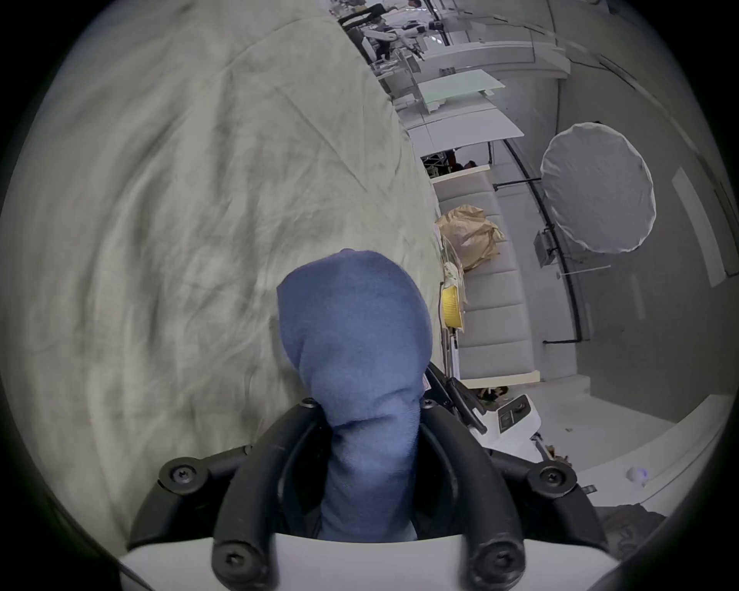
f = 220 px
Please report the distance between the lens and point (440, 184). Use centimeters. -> 116.4
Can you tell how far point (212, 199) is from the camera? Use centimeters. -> 7.8
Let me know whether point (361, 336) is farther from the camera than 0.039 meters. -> yep
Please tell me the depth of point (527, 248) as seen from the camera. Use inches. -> 225.0
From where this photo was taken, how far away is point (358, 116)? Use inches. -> 10.8
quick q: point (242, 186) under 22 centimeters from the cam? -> yep
